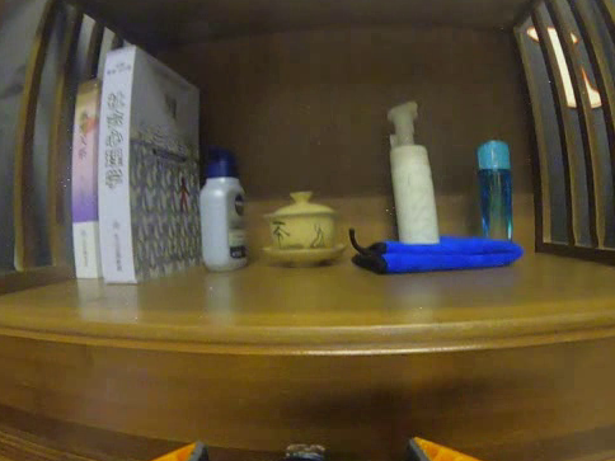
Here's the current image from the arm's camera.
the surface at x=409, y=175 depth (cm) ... 43.8
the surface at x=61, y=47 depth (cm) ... 35.0
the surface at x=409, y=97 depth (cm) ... 51.6
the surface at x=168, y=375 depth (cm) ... 17.7
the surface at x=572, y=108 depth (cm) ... 36.9
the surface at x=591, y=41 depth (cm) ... 28.7
